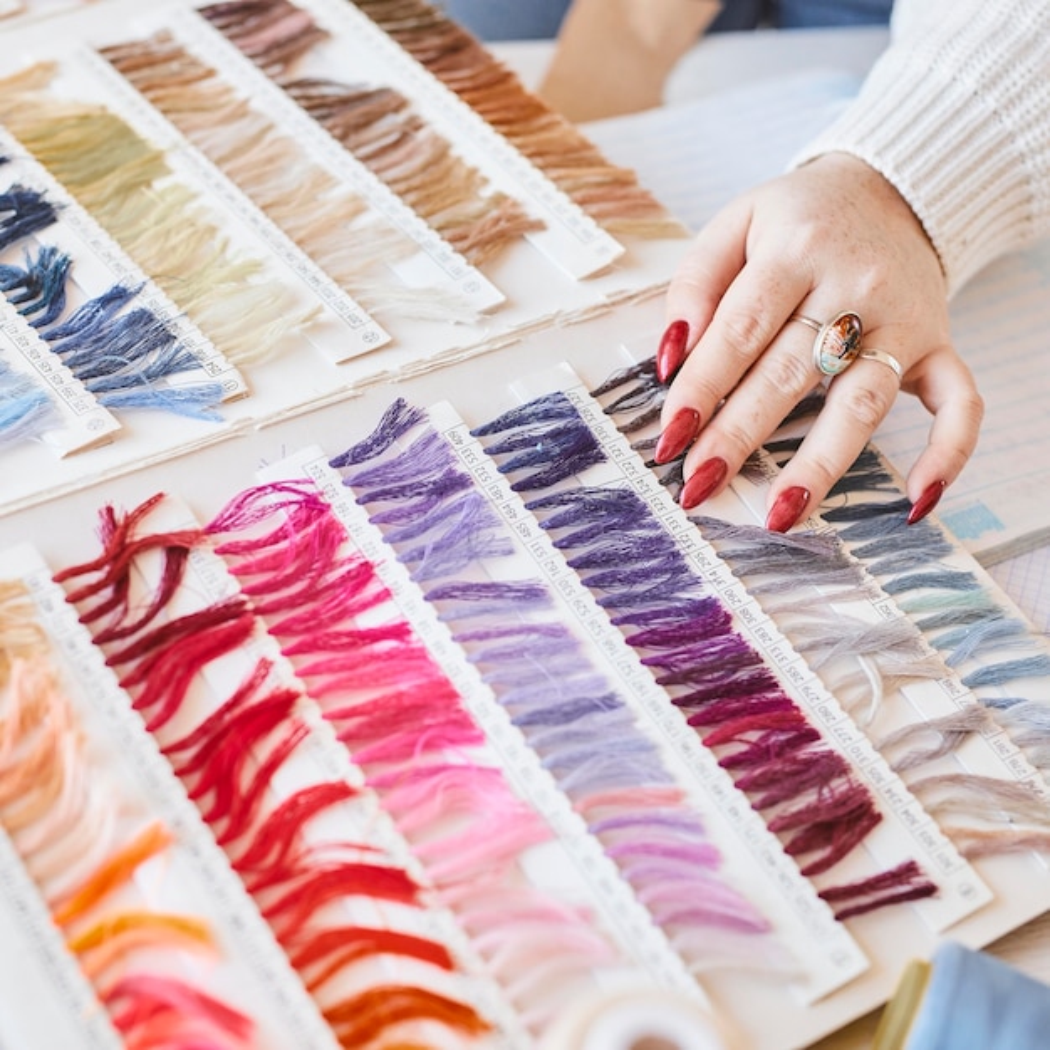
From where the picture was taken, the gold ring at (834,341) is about 791 millimeters away.
